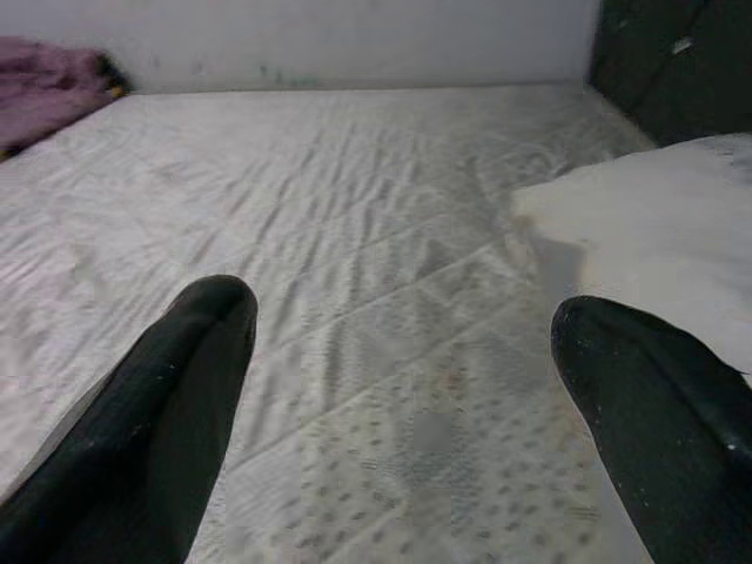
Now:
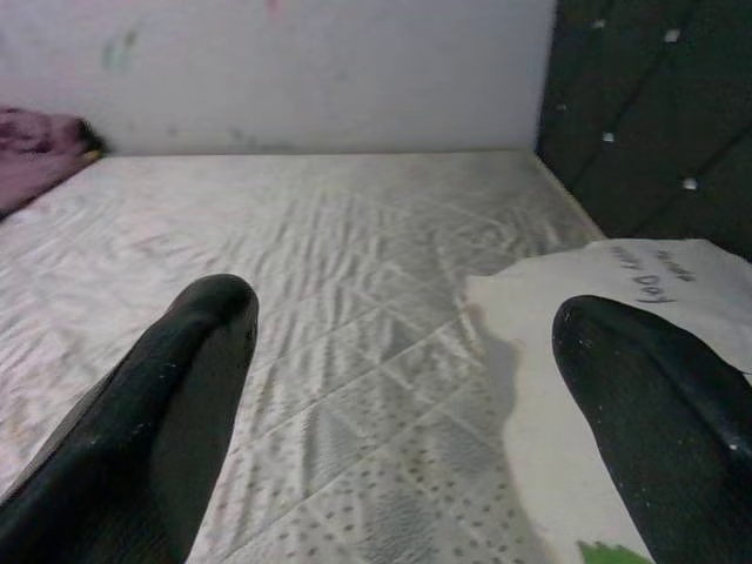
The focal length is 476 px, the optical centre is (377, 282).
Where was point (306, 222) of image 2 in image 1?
[334, 149]
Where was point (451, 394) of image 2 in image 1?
[496, 311]
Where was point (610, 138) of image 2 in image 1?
[686, 43]
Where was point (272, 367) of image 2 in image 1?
[292, 282]
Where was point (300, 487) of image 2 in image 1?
[321, 399]
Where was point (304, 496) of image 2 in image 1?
[326, 409]
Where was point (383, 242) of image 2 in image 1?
[418, 167]
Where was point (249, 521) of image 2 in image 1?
[262, 431]
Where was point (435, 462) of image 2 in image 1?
[477, 380]
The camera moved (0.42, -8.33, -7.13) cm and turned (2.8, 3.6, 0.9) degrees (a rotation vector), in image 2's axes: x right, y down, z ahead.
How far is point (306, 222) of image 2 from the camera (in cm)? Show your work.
Match in image 1: (334, 149)
Lens distortion: small
With the camera's turn undone = (334, 149) rotated by (-2.8, -3.6, -0.9) degrees = (302, 174)
Disparity in y = 174 - 222 = -48 px
Pixels from centre = 174 - 282 = -108 px
Depth = (focal length · move down - pixels from centre · move ahead) / disparity = (476 · (-8.33) - (-108) · (-7.13)) / (-48) = (-3965.08 - 770.04) / (-48) = -4735.12 / (-48) = 98.6 cm
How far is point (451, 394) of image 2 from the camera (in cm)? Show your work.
Match in image 1: (496, 311)
Lens distortion: small
With the camera's turn undone = (496, 311) rotated by (-2.8, -3.6, -0.9) degrees = (466, 332)
Disparity in y = 332 - 394 = -62 px
Pixels from centre = 332 - 282 = 50 px
Depth = (focal length · move down - pixels from centre · move ahead) / disparity = (476 · (-8.33) - 50 · (-7.13)) / (-62) = (-3965.08 - (-356.5)) / (-62) = -3608.58 / (-62) = 58.2 cm
